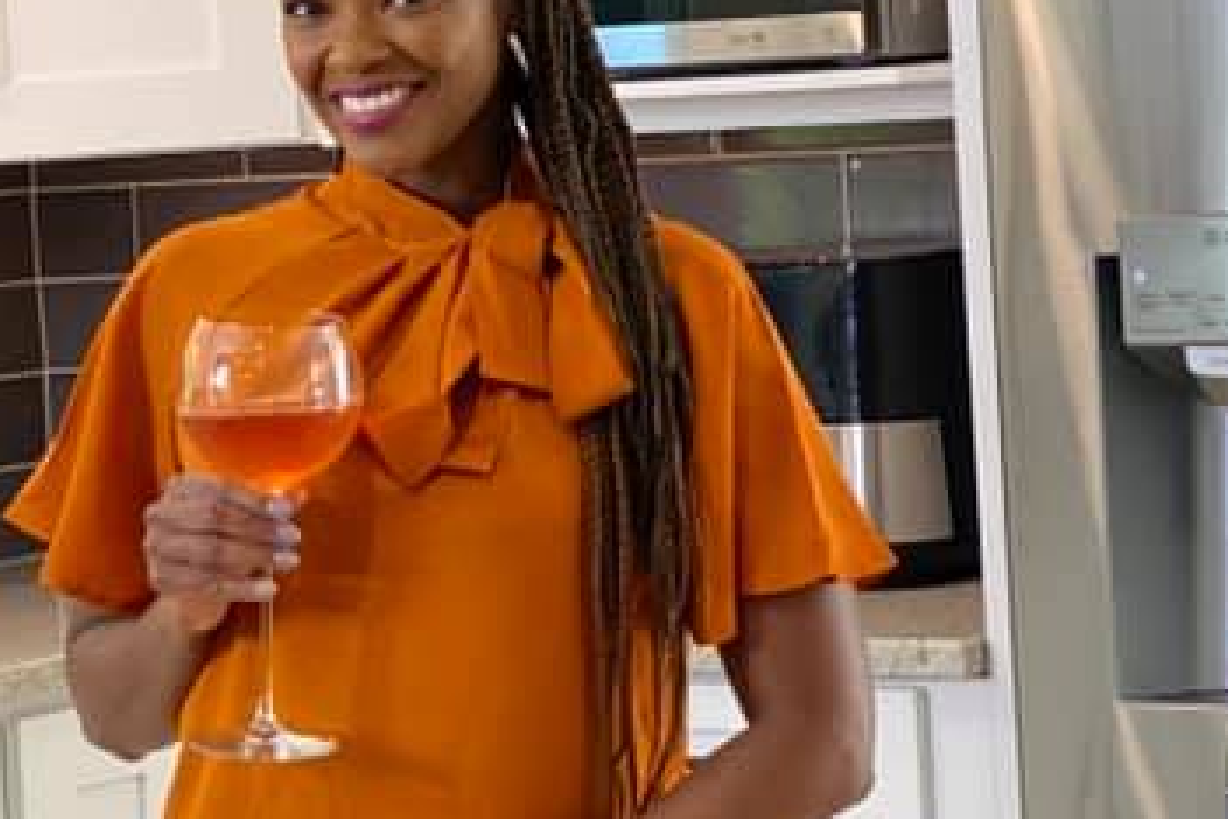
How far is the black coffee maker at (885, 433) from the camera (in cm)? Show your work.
Opposite edges: (883, 252), (905, 586)
Real size ~ 31.3 cm
Apparent size = sqrt((905 - 883)**2 + (586 - 252)**2) = 335 px
Focal length ~ 4320 px
Depth = focal length * real size / apparent size = 4320 * 31.3 / 335 = 403.6 cm
